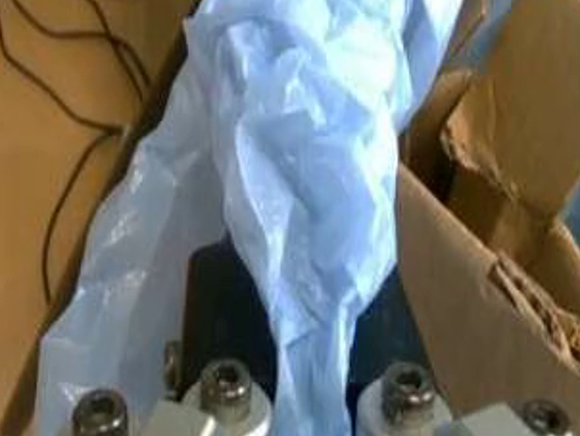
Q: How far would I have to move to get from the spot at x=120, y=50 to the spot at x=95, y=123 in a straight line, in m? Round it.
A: I'd say 0.14 m.
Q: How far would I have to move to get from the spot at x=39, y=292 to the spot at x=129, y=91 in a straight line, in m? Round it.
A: I'd say 0.34 m.
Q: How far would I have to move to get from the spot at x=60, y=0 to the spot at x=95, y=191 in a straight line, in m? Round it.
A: I'd say 0.29 m.
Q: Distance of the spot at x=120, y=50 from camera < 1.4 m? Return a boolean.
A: true
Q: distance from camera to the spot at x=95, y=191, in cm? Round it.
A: I'd say 97 cm.
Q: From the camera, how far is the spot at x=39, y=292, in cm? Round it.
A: The spot at x=39, y=292 sits about 87 cm away.
